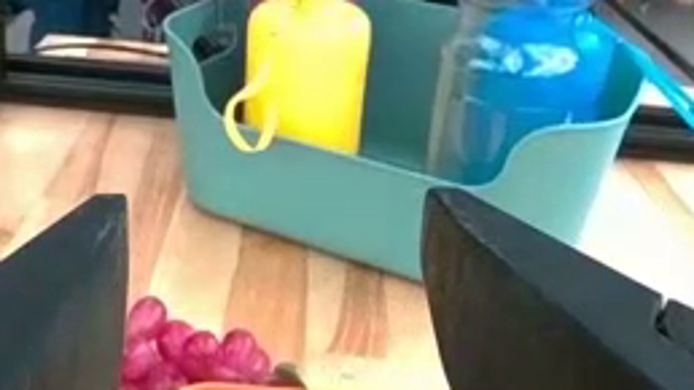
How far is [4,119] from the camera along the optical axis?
2.159ft

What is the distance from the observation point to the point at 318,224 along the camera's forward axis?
1.743 feet

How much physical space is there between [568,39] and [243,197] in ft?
0.692

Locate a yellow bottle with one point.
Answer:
(299, 63)

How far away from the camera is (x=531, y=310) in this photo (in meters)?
0.083

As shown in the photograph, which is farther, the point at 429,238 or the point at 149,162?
the point at 149,162

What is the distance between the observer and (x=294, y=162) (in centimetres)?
51.4

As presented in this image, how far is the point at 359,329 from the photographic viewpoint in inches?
18.68

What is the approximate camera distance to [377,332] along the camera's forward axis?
477 millimetres

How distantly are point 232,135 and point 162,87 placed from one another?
231mm

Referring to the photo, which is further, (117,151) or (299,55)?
(117,151)

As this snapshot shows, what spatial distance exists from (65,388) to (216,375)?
28.8 centimetres

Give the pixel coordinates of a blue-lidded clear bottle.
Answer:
[525, 55]

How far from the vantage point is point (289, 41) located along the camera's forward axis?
1.608 ft

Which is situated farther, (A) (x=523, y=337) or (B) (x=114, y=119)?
(B) (x=114, y=119)

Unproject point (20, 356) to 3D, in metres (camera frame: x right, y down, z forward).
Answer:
(-0.025, 0.012, 0.065)

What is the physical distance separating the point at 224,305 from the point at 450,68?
0.590 feet

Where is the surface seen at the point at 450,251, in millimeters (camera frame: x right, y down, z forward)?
(11, 6, 100)

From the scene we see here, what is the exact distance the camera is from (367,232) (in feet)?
1.697
